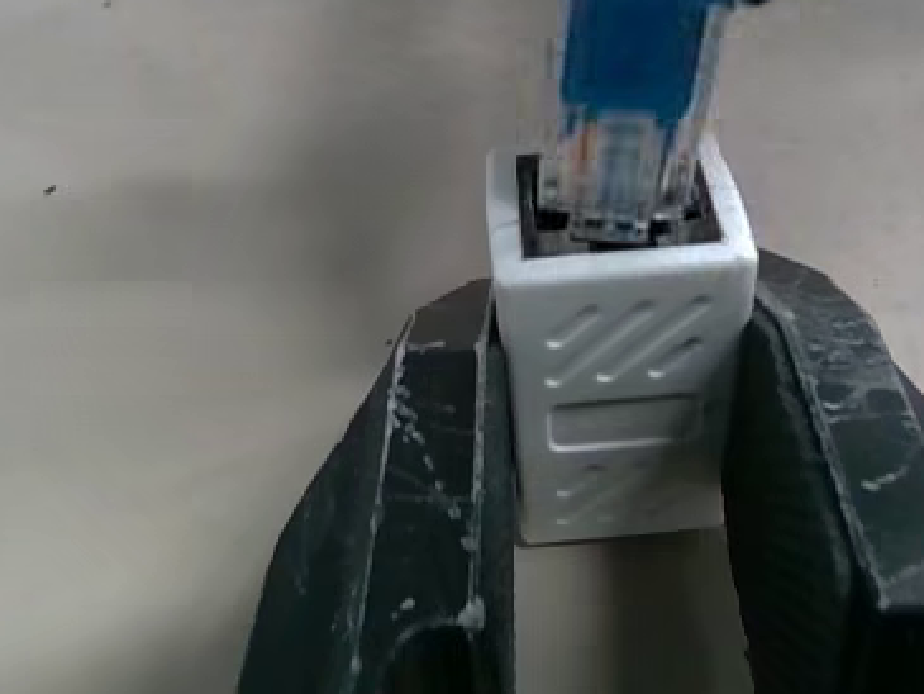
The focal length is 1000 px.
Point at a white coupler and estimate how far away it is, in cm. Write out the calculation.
Location: (621, 391)
Endpoints: (507, 350), (741, 327)
Apparent size = √((741 - 507)² + (350 - 327)²) = 235 px
Real size ≈ 1.9 cm
Depth = focal length × real size / apparent size = 1000 × 1.9 / 235 = 8.1 cm
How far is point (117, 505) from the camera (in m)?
0.095
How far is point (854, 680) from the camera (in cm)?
6.1
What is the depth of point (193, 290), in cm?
11.1
